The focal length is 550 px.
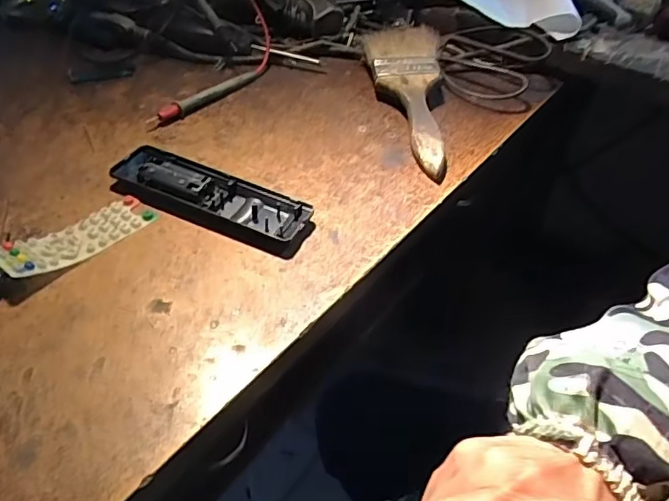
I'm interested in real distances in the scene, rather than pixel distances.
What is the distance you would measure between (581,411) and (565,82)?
1.216 ft

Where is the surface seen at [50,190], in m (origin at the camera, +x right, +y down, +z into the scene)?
(-0.192, -0.041, 0.371)

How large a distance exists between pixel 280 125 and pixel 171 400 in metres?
0.261

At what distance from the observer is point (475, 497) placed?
0.245 meters

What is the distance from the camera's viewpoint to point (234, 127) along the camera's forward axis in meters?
0.449

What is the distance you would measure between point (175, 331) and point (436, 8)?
45.2 centimetres

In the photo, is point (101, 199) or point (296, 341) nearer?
point (296, 341)

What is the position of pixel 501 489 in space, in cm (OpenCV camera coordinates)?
(7.4, 10.5, 24.2)

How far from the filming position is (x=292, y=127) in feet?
1.493

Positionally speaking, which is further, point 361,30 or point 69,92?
point 361,30

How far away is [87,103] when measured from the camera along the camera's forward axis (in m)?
0.455

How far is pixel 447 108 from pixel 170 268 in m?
0.298

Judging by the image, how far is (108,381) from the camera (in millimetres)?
276

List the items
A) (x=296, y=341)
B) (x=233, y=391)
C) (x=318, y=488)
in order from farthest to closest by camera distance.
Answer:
(x=318, y=488) → (x=296, y=341) → (x=233, y=391)

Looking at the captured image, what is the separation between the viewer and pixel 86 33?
0.544 meters

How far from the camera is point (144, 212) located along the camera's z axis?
36.3 cm

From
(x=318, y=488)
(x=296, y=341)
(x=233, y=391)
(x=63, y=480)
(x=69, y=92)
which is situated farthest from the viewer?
(x=318, y=488)

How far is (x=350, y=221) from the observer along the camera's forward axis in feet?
1.243

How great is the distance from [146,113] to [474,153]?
0.271m

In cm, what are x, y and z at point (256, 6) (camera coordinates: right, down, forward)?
(-7.6, -23.6, 53.1)

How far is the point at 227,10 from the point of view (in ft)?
1.806

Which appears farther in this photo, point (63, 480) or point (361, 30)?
point (361, 30)

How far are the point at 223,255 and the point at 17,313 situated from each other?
4.60 inches
